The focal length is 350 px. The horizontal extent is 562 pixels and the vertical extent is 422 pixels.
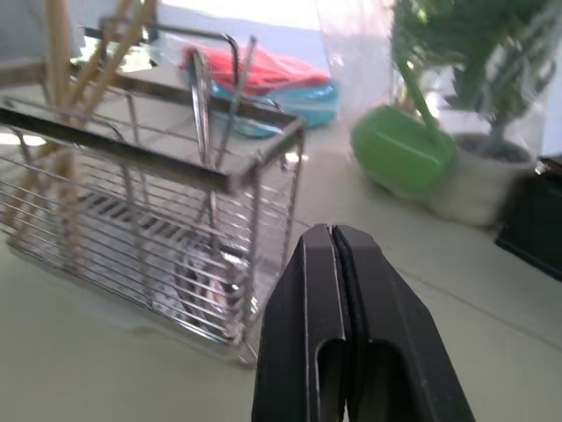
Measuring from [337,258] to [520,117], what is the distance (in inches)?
14.30

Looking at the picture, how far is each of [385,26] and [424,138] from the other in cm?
11.1

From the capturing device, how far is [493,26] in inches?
10.52

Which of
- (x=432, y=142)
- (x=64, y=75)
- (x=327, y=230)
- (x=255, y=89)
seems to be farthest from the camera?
(x=255, y=89)

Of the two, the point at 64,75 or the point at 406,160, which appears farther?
the point at 406,160

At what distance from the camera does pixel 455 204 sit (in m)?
0.367

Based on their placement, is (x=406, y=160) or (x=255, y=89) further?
(x=255, y=89)

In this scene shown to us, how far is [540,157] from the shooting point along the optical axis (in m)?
0.337

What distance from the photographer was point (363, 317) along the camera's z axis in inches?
2.38

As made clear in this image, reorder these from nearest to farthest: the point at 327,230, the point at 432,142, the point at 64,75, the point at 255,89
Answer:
the point at 327,230, the point at 64,75, the point at 432,142, the point at 255,89

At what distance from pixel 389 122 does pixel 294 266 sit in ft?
1.018

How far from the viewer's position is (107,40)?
0.663ft

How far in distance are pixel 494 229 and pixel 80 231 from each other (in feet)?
1.301

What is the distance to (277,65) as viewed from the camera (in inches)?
23.74

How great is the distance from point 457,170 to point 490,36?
125mm

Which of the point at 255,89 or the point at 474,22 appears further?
the point at 255,89

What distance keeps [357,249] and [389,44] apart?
30.9cm

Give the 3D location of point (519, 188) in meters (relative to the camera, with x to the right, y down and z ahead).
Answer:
(0.229, -0.021, 0.326)

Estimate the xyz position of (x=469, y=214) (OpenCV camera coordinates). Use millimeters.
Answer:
(205, 3, 369)

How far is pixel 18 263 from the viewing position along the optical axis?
0.268 meters

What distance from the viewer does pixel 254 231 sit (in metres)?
0.174

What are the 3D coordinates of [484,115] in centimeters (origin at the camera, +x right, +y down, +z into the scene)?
(19.6, -9.1, 32.7)

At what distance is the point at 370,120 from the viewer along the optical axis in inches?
13.96
